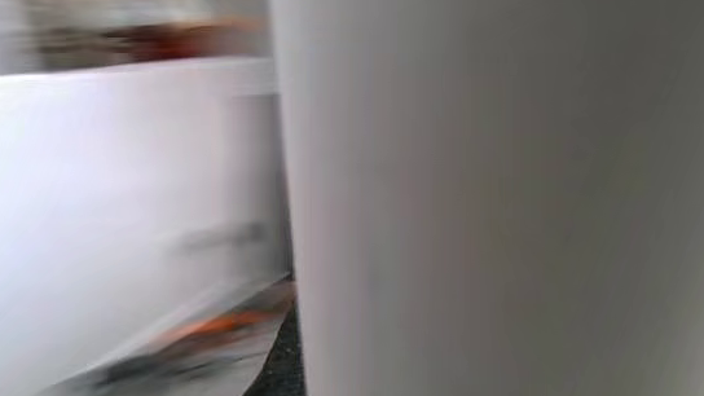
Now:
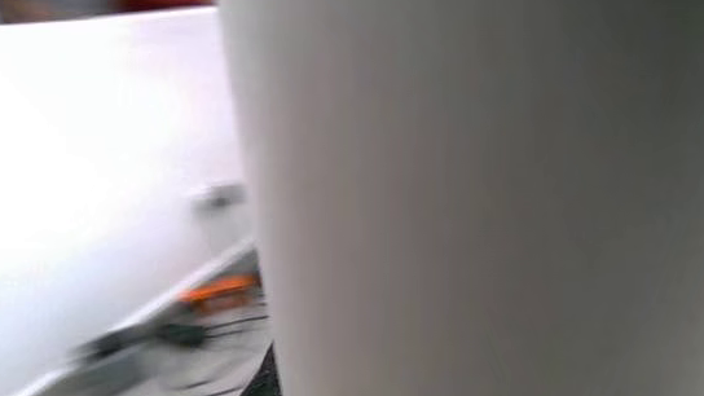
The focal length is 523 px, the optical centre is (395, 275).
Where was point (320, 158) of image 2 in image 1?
out of view
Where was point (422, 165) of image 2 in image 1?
out of view
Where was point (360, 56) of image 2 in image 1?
out of view
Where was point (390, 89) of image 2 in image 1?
out of view
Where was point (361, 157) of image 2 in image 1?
out of view
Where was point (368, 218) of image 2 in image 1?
out of view
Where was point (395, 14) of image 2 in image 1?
out of view
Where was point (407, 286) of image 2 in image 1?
out of view
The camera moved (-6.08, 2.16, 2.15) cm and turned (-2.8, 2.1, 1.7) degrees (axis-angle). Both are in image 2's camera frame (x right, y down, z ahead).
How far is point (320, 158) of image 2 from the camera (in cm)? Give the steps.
Match in image 1: out of view, so can't triangulate
Depth by eye ≈ 5.2 cm
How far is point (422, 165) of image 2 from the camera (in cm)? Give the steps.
Match in image 1: out of view, so can't triangulate
Depth by eye ≈ 4.4 cm
